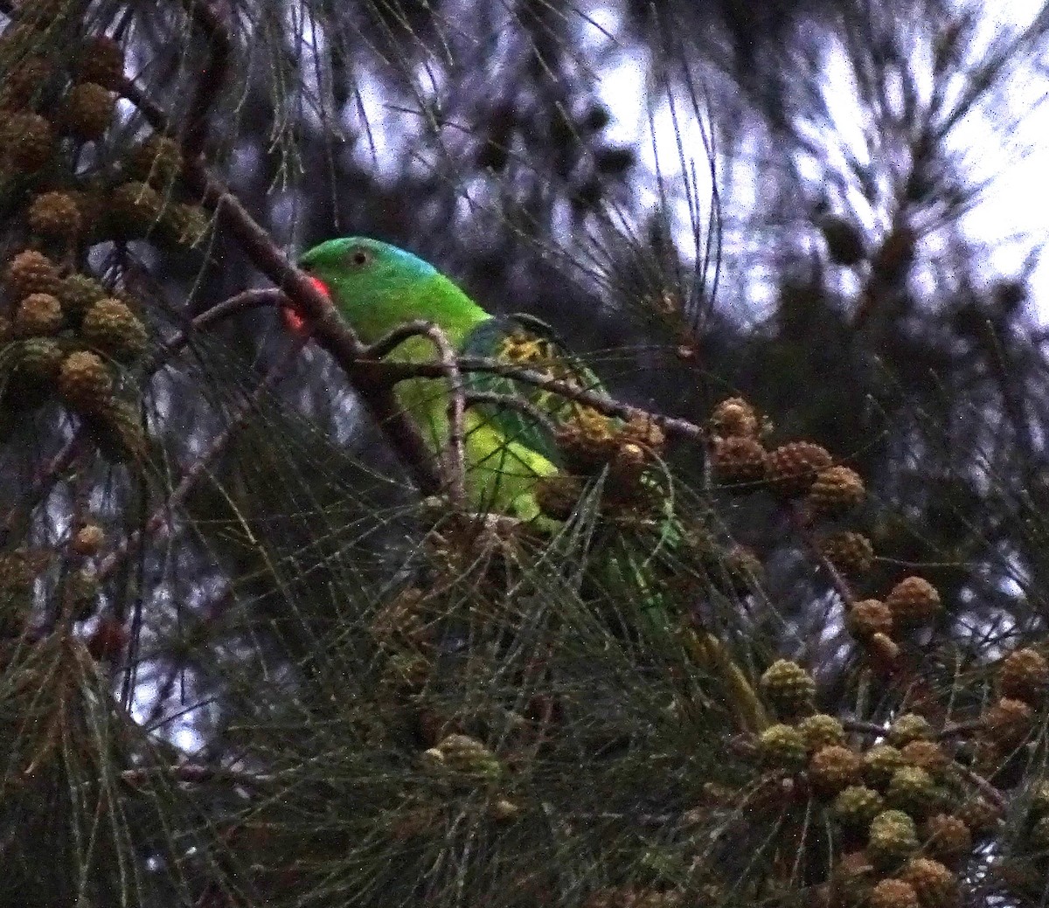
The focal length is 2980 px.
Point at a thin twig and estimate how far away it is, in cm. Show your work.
Position in the image: (303, 302)
Edges: (127, 79), (439, 488)
Size in pixels = sqrt((439 - 127)^2 + (488 - 79)^2) = 514 px
Actual size ≈ 21.1 cm
Depth = focal length * actual size / size in pixels = 2980 * 21.1 / 514 = 122.3 cm
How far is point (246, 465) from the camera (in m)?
1.138
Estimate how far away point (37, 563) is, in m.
1.036
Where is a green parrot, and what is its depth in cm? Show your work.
Position in the image: (494, 426)
Edges: (343, 241), (762, 724)
Size in pixels = sqrt((762 - 343)^2 + (724 - 241)^2) = 639 px
Actual size ≈ 31.3 cm
Depth = focal length * actual size / size in pixels = 2980 * 31.3 / 639 = 146.0 cm
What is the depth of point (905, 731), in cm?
99.3
